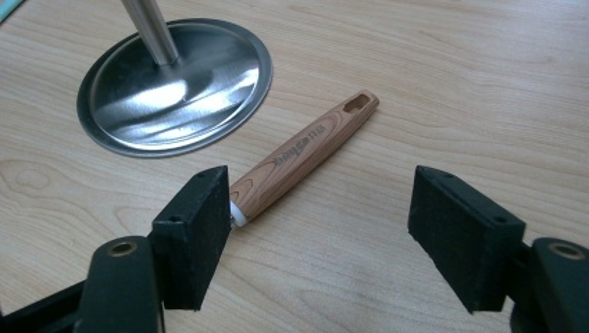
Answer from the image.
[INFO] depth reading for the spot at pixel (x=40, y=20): 28.2 centimeters
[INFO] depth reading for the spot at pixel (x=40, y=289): 15.5 centimeters
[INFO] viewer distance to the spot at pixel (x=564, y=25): 24.1 centimeters
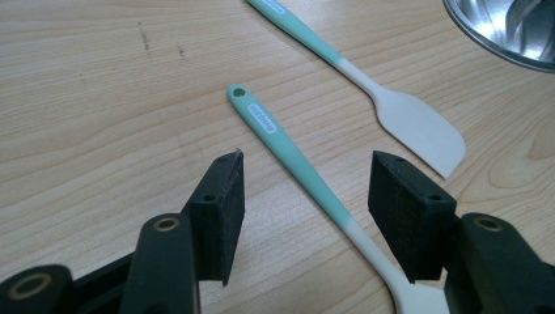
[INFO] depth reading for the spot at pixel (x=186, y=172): 15.7 centimeters
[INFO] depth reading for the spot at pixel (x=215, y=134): 17.0 centimeters
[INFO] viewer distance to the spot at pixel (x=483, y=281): 5.4 centimeters
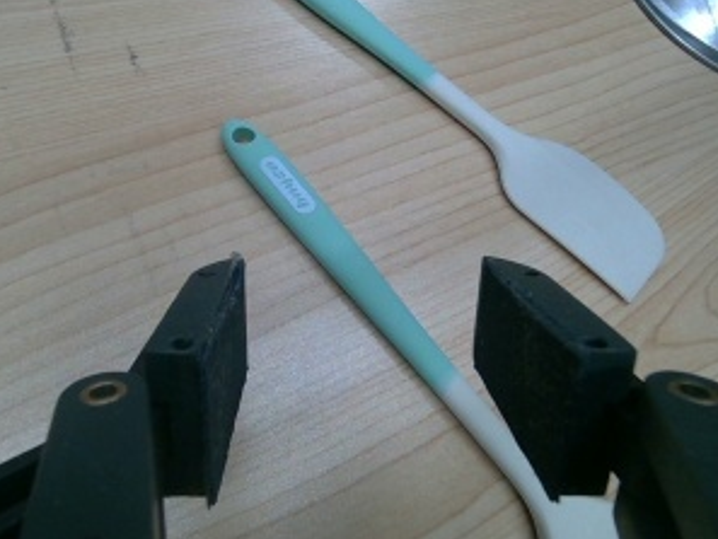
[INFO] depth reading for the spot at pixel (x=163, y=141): 17.1 centimeters
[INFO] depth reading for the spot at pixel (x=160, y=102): 17.8 centimeters
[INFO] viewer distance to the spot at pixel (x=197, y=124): 17.7 centimeters
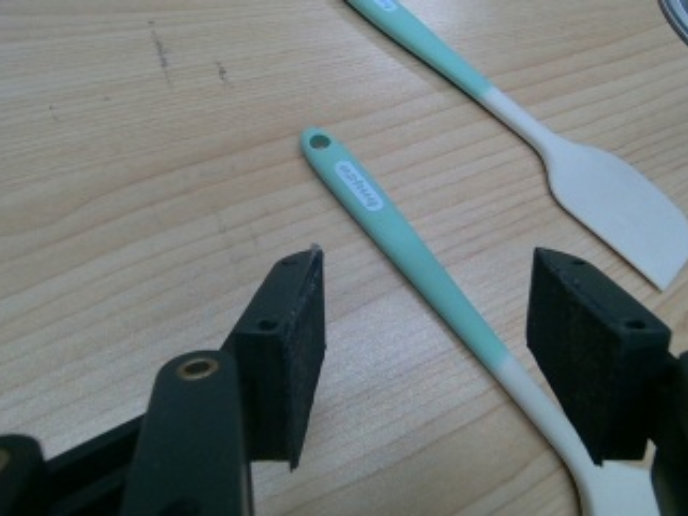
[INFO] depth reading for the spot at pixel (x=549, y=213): 17.6 centimeters
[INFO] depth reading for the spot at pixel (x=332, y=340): 14.8 centimeters
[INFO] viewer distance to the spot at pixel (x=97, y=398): 13.7 centimeters
